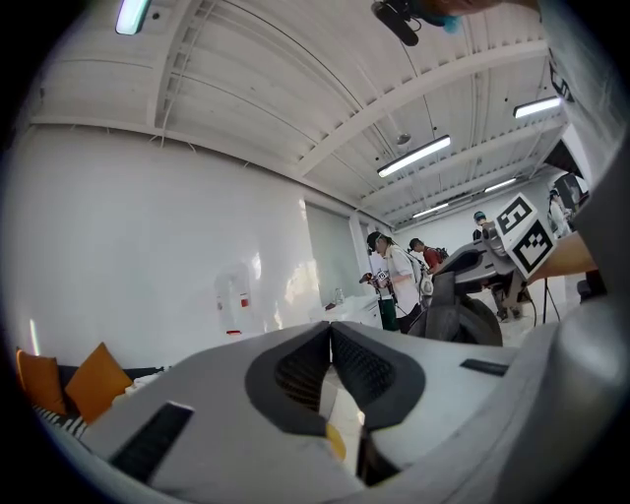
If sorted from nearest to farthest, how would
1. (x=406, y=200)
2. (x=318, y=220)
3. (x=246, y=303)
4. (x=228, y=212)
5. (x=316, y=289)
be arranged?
(x=246, y=303) < (x=228, y=212) < (x=316, y=289) < (x=318, y=220) < (x=406, y=200)

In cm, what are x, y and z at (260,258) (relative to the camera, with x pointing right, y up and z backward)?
(-59.5, -11.0, -139.5)

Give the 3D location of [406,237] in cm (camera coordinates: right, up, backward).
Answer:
(234.9, 26.1, -376.5)

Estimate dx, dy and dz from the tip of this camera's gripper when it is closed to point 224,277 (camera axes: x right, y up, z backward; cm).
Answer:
(-70.1, -16.3, -84.2)

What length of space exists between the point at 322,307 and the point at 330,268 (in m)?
0.636

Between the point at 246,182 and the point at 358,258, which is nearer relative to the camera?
the point at 246,182

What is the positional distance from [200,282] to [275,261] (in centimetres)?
73.7

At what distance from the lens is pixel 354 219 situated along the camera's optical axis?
3.124 metres

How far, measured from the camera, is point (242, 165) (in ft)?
4.892

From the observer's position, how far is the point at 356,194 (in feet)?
9.357

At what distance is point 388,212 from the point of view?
11.883 ft

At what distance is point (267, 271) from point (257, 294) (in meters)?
0.255

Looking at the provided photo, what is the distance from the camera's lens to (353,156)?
1.903 metres

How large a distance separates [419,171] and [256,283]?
10.163ft

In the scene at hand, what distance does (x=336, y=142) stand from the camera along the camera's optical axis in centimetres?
150.0

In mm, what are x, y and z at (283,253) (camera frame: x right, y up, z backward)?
(-421, -70, -1619)

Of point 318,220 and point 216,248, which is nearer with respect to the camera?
point 216,248

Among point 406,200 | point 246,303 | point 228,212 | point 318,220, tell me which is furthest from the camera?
point 406,200

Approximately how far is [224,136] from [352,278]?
2.805 meters

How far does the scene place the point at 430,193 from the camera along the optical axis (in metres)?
2.883

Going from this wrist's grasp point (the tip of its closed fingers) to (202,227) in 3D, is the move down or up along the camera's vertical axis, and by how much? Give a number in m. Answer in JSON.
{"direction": "up", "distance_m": 0.217}

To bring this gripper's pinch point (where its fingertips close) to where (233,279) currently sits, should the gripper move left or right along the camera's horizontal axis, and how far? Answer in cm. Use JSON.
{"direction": "left", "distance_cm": 65.2}

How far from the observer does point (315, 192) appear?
8.021ft

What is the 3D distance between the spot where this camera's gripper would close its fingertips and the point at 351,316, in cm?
159.4

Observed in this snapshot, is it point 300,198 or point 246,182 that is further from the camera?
point 300,198

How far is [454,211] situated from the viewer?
2991 millimetres

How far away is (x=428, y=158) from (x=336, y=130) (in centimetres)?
175.2
